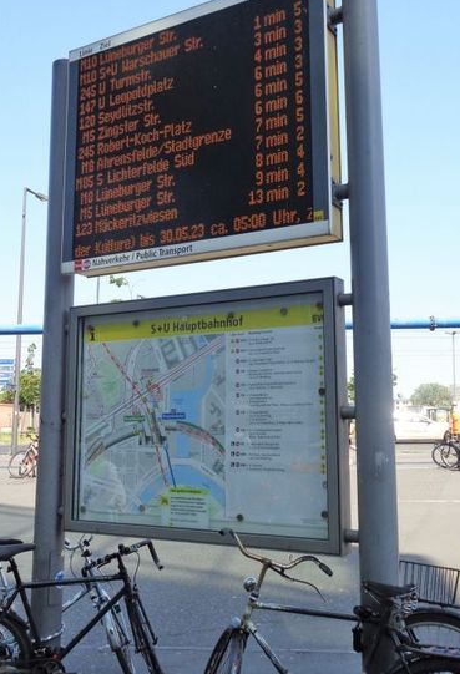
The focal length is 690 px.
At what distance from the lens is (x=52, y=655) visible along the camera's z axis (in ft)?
12.7

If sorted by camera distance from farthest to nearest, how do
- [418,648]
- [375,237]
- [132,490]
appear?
[132,490]
[375,237]
[418,648]

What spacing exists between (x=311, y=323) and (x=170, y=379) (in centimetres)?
91

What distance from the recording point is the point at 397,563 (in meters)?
3.15

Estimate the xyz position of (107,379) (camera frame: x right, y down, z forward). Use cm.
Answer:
(-74, 26, 414)

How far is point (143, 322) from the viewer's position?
13.3ft

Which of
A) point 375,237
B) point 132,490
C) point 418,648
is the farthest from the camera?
point 132,490

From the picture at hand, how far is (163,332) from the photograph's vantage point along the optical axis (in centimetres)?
397

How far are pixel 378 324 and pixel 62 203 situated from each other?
2.27 m

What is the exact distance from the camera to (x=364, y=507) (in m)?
3.18

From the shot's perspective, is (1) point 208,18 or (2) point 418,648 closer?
(2) point 418,648

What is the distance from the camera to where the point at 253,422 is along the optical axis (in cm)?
357

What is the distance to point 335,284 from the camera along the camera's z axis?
345 cm

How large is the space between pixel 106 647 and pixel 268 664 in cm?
122

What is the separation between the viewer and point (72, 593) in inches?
219

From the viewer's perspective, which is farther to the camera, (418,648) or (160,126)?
(160,126)

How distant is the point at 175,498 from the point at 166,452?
26 cm

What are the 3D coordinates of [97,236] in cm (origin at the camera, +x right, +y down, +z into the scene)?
(-81, -62, 422)

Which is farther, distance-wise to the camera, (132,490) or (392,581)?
(132,490)

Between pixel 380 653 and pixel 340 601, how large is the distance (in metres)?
3.79

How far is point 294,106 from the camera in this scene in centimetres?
358

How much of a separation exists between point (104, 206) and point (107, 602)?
239 centimetres

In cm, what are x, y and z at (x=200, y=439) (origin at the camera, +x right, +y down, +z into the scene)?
(-16, 55, 374)
